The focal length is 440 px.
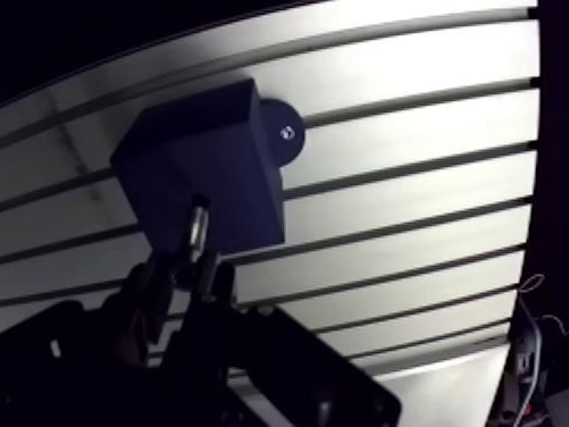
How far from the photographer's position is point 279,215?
0.237m

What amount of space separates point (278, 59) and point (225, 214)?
3.92 inches

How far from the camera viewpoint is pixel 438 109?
27.1 cm

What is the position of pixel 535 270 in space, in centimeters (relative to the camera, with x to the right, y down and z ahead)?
(112.6, 24.7, 170.2)

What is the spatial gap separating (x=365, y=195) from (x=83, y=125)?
202 millimetres

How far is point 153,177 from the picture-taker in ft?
0.698

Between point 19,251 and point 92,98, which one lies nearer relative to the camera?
point 92,98

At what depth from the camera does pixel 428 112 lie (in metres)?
0.272

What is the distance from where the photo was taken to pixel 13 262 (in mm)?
334

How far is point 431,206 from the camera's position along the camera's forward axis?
12.40 inches

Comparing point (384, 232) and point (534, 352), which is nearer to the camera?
point (384, 232)

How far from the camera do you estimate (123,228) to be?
1.057 feet

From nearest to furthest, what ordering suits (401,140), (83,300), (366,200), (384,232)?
(401,140) → (366,200) → (384,232) → (83,300)

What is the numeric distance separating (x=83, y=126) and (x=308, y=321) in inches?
9.83

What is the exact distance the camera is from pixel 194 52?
24.5 centimetres

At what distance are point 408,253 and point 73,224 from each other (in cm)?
26.7

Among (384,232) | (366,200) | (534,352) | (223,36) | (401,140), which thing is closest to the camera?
(223,36)

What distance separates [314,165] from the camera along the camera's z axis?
0.293 metres

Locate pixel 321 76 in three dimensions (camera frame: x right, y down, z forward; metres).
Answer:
(0.023, -0.084, 0.257)

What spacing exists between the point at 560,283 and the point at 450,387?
1735mm

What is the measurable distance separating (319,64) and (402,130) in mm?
72

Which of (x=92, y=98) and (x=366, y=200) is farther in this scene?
(x=366, y=200)

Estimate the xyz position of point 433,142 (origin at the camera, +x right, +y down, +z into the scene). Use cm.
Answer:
(10.2, -4.9, 28.5)
